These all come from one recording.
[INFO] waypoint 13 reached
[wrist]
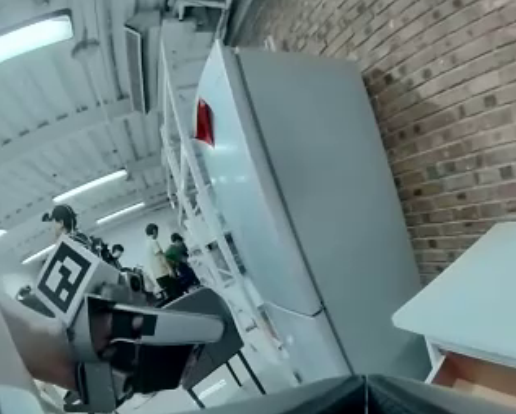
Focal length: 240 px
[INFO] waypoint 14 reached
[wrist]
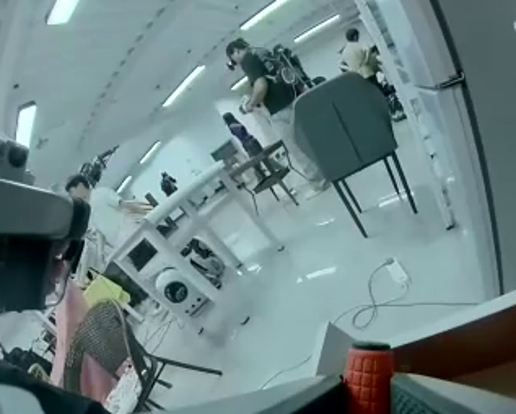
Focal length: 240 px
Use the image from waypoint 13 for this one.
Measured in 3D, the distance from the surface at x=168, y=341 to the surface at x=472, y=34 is 1028 millimeters.
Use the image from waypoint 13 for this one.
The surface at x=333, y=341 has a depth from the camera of 669 millimeters.
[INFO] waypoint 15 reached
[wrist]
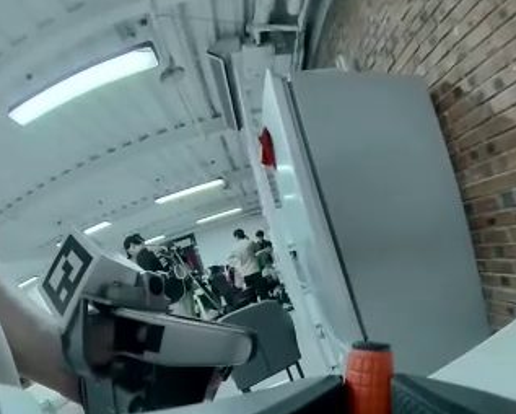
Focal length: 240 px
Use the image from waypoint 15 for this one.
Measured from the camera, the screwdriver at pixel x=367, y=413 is 76 millimeters away.
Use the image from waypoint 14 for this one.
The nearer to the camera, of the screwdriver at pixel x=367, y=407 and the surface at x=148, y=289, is the screwdriver at pixel x=367, y=407.
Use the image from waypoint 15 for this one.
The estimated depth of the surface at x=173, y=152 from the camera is 3946 millimeters.
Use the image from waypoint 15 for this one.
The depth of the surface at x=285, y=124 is 695 millimeters.
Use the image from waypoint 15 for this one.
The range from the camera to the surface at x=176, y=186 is 4450 millimeters.
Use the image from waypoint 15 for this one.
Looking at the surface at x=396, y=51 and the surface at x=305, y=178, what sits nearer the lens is the surface at x=305, y=178.
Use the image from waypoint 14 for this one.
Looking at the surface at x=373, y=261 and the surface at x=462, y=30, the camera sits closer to the surface at x=462, y=30.
